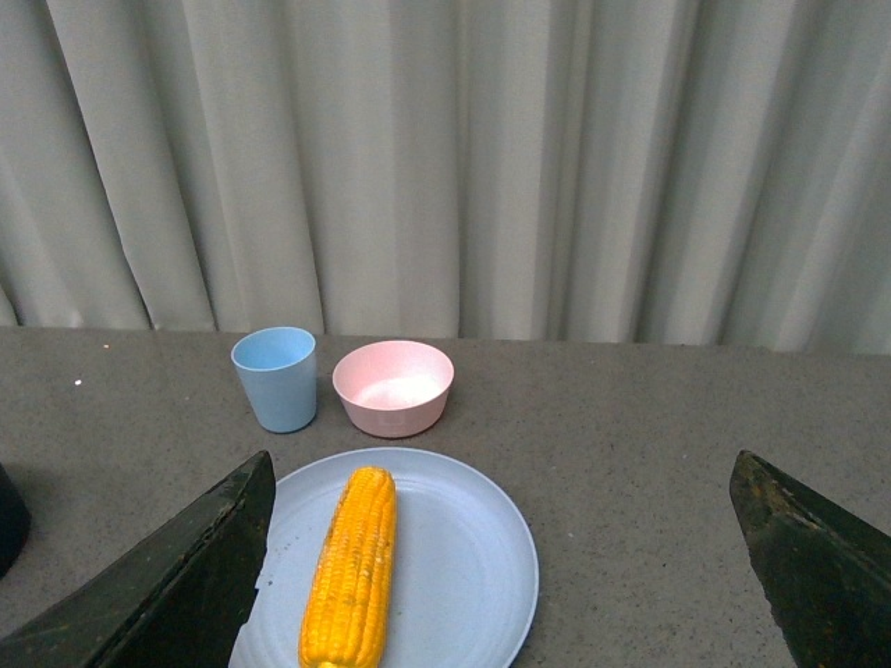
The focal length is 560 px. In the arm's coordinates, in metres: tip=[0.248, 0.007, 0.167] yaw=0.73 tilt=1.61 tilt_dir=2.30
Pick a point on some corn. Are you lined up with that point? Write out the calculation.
Corn: pixel (351, 564)
Going straight down, the gripper lands: below the picture
Gap right in the picture ~ -0.074 m
Gap up in the picture ~ 0.164 m
Picture right, in the arm's axes = (cos(yaw), sin(yaw)) = (cos(0.73), sin(0.73)) = (0.745, 0.667)
Picture up, in the arm's axes = (-sin(yaw), cos(yaw)) = (-0.667, 0.745)
Move = gap right * picture right + gap up * picture up = -0.074 * (0.745, 0.667) + 0.164 * (-0.667, 0.745) = (-0.165, 0.073) m
Target = tip + move = (0.248, 0.007) + (-0.165, 0.073) = (0.083, 0.080) m
Distance to move = sqrt((-0.165)**2 + 0.073**2) = 0.180 m
Lined up (within 0.02 m)? 0.180 >= 0.02, so no
